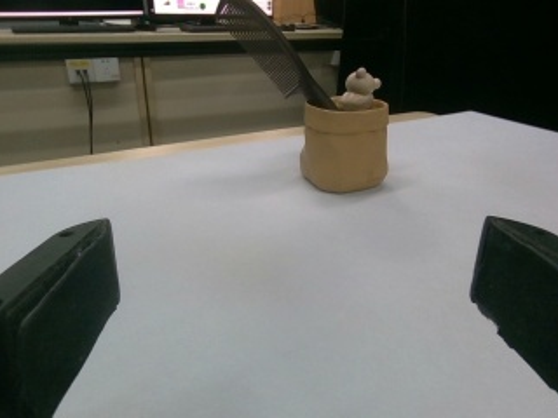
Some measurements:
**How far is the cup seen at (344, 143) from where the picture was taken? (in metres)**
0.336 metres.

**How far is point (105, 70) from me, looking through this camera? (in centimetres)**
129.6 centimetres.

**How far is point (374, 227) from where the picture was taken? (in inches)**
12.1 inches.

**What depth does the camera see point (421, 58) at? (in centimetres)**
141.5 centimetres.

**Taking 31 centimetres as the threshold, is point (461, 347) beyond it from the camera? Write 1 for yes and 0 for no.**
0

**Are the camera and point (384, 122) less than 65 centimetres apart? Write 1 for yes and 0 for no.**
1

